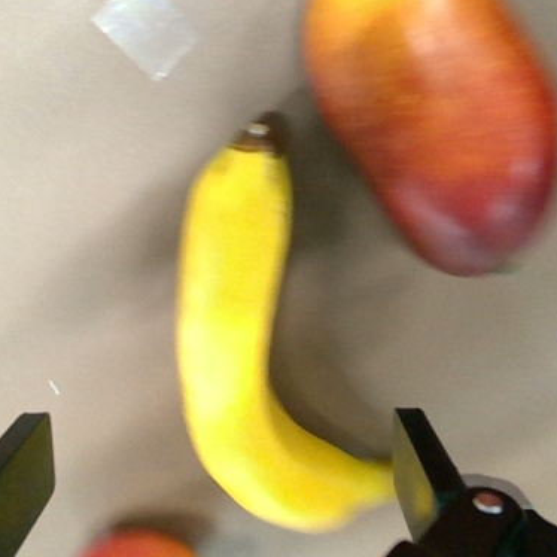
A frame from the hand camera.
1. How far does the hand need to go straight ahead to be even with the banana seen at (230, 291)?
Approx. 1.3 in.
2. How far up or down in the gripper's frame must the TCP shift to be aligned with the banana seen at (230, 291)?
Up 1.2 in.
